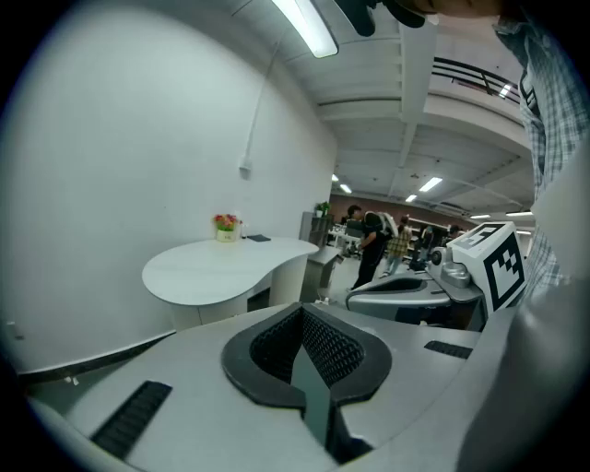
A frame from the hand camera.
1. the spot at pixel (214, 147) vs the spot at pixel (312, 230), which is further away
the spot at pixel (312, 230)
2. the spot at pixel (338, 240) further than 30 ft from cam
no
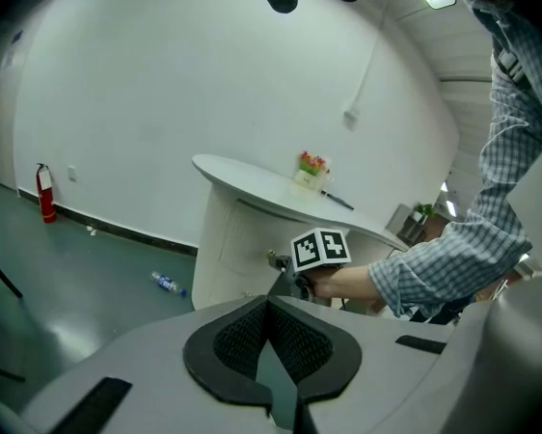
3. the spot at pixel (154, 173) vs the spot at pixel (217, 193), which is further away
the spot at pixel (154, 173)
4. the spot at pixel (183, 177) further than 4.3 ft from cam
no
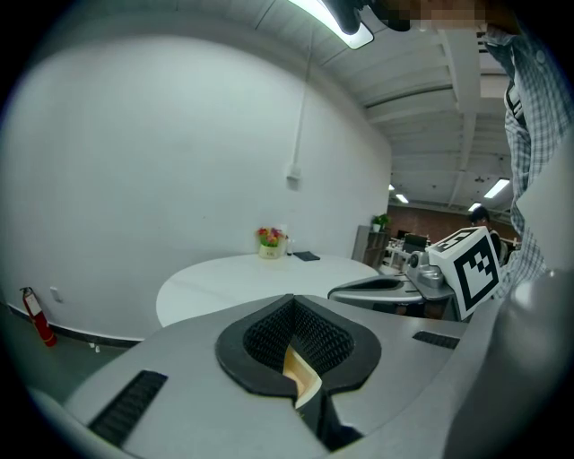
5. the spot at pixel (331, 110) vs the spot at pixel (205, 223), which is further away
the spot at pixel (331, 110)
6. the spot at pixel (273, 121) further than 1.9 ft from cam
yes
